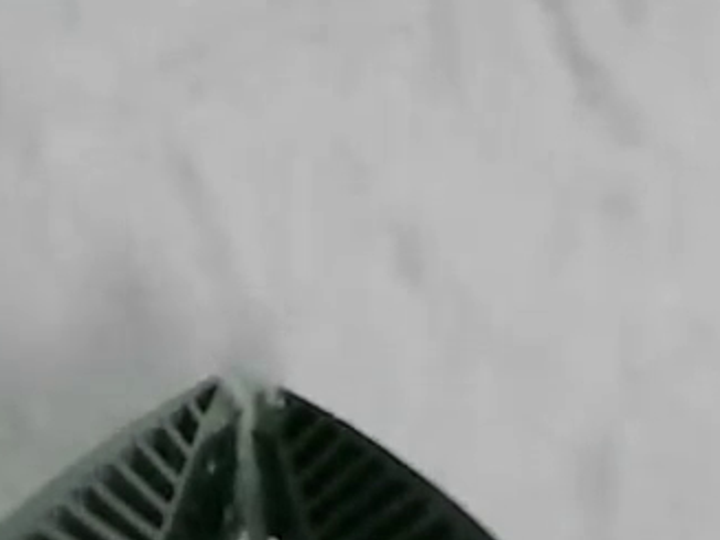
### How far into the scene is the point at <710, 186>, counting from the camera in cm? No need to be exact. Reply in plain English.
The point at <710, 186> appears at a camera distance of 14cm.

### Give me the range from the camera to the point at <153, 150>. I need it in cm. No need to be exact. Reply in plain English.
The range from the camera to the point at <153, 150> is 14cm.

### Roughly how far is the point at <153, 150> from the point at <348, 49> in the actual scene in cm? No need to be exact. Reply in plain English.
In the real scene, the point at <153, 150> and the point at <348, 49> are separated by 3cm, point to point.

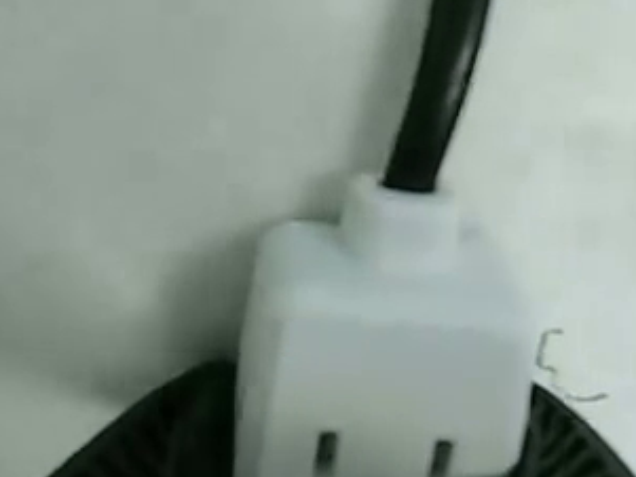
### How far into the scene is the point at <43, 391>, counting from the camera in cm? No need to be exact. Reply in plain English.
The point at <43, 391> appears at a camera distance of 13cm.

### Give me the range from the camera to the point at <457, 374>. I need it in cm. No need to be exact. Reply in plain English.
The range from the camera to the point at <457, 374> is 10cm.

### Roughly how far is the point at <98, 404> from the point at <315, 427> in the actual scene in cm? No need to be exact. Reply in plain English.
In the real scene, the point at <98, 404> and the point at <315, 427> are separated by 4cm, point to point.

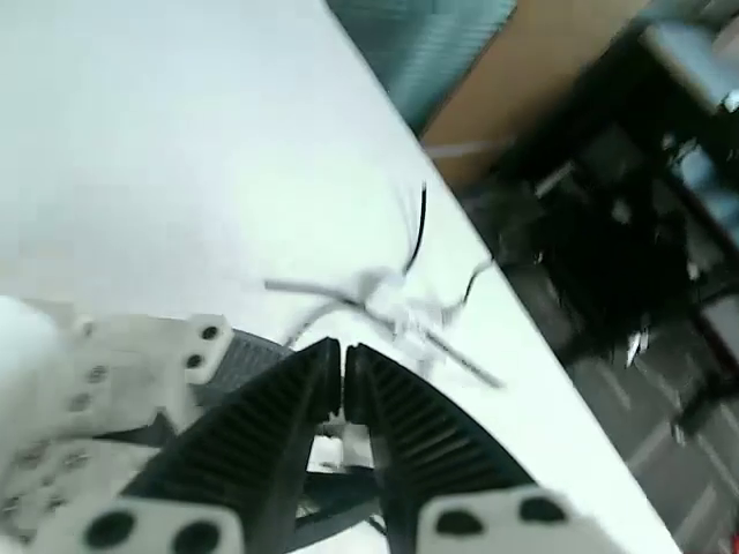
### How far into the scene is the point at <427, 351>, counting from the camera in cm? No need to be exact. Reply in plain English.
The point at <427, 351> appears at a camera distance of 49cm.

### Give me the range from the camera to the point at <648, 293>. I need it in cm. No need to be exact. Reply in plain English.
The range from the camera to the point at <648, 293> is 129cm.

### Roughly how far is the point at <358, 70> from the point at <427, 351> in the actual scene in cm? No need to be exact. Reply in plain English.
In the real scene, the point at <358, 70> and the point at <427, 351> are separated by 38cm, point to point.

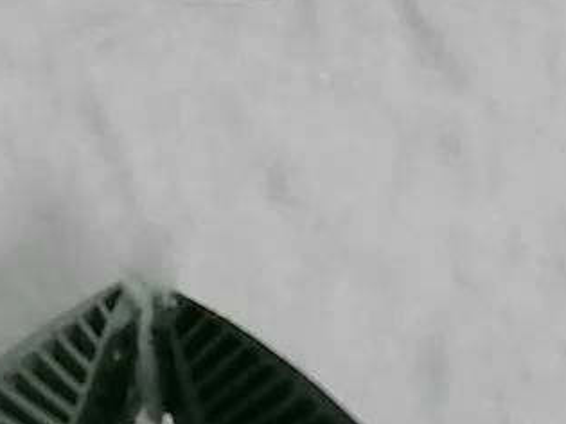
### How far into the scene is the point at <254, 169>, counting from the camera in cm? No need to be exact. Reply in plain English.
The point at <254, 169> appears at a camera distance of 15cm.

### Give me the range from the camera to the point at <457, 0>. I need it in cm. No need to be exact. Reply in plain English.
The range from the camera to the point at <457, 0> is 15cm.

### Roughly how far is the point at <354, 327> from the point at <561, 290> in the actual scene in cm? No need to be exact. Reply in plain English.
In the real scene, the point at <354, 327> and the point at <561, 290> are separated by 4cm, point to point.

